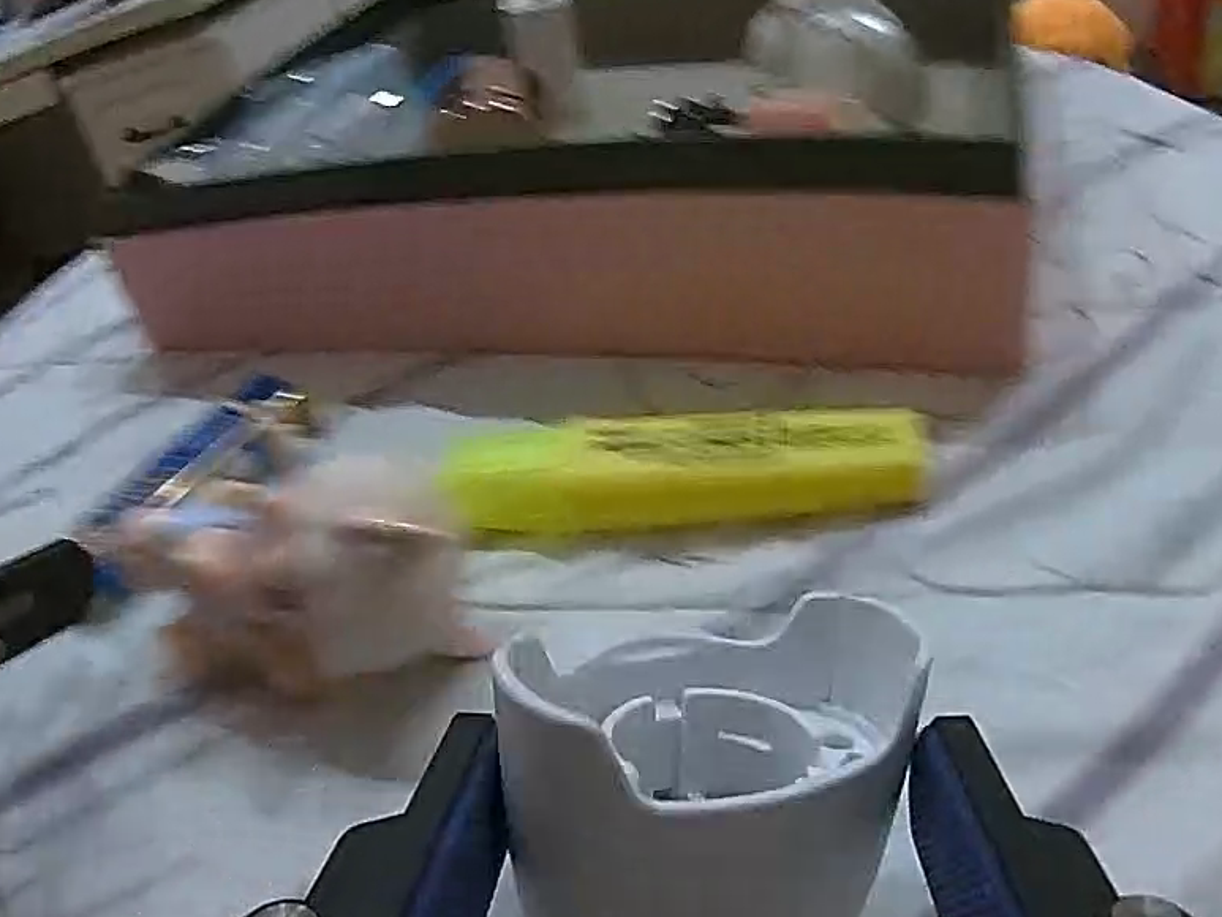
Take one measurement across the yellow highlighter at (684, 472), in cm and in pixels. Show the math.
Real span ≈ 2.3 cm
Edges: (680, 417), (688, 527)
Apparent span = sqrt((688 - 680)^2 + (527 - 417)^2) = 110 px
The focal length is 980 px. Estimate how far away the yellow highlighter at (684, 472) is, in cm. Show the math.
Distance from the camera = focal length * real span / apparent span = 980 * 2.3 / 110 = 20.5 cm
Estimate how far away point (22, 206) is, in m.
1.932
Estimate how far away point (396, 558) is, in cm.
16.0
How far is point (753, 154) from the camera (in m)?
0.196
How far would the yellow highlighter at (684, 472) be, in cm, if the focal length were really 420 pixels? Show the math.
Distance from the camera = focal length * real span / apparent span = 420 * 2.3 / 110 = 8.8 cm
